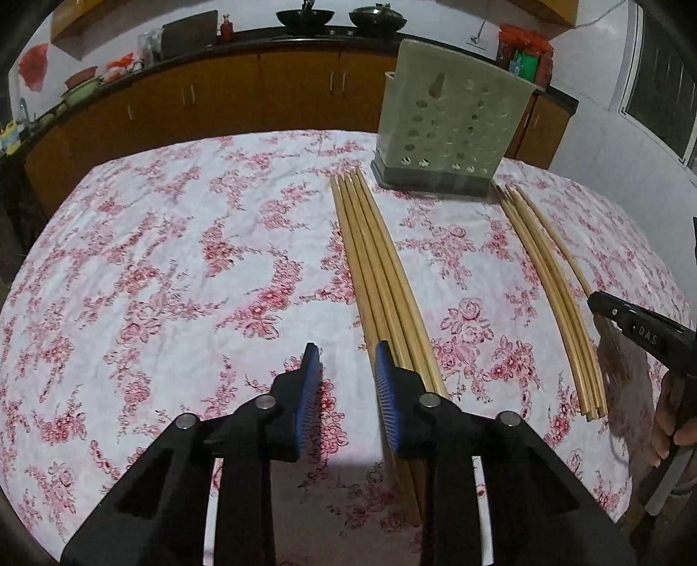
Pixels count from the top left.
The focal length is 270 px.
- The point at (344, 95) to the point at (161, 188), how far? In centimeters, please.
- Around 122.0 cm.
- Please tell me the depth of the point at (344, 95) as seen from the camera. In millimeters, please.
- About 1101 mm.
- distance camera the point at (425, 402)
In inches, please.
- About 3.1 in.
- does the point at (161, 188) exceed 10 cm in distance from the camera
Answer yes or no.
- Yes.
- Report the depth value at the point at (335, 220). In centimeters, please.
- Around 20.9 cm.
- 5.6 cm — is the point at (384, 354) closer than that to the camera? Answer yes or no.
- No.
